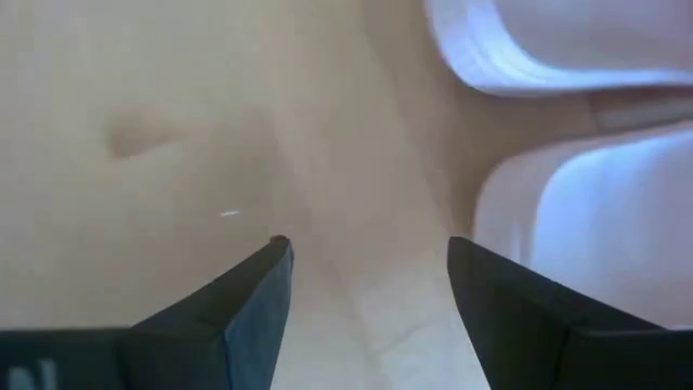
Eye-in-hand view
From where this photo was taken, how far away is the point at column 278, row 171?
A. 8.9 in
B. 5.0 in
B.

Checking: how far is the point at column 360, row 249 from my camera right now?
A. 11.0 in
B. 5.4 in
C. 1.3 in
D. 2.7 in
B.

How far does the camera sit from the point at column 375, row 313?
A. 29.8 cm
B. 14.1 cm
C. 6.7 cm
B.

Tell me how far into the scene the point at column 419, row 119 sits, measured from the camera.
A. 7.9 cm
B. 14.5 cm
B.

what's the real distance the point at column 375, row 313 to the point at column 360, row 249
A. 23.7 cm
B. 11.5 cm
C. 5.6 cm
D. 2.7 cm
D.

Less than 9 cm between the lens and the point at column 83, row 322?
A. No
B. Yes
A.

